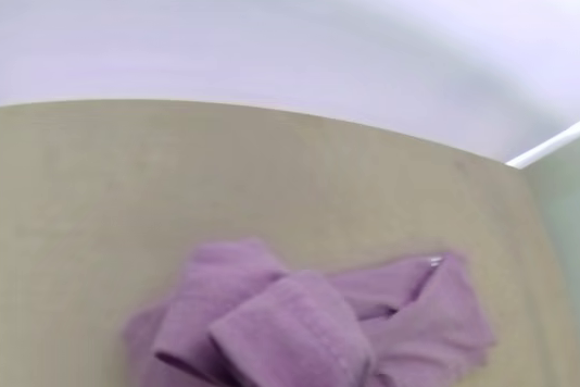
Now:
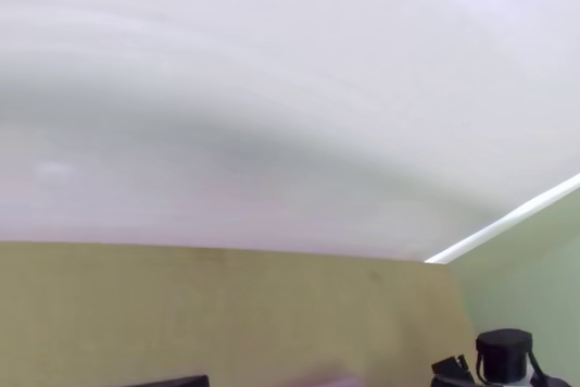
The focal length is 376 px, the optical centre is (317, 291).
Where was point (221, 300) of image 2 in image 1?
[327, 166]
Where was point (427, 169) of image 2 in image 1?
[505, 64]
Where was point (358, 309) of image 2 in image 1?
[451, 192]
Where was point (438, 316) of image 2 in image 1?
[518, 214]
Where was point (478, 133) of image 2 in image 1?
[552, 32]
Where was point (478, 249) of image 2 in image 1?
[541, 163]
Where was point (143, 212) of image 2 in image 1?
[232, 91]
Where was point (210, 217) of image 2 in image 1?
[298, 100]
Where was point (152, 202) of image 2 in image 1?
[242, 79]
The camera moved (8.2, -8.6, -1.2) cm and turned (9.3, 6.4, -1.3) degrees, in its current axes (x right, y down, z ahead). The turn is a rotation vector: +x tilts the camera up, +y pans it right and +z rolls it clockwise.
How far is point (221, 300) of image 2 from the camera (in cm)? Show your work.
In image 1: (327, 166)
Lens distortion: too large to triangulate
Estimated depth ≈ 44.2 cm
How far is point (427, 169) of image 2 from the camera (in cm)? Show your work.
In image 1: (505, 64)
Lens distortion: too large to triangulate
Estimated depth ≈ 61.1 cm
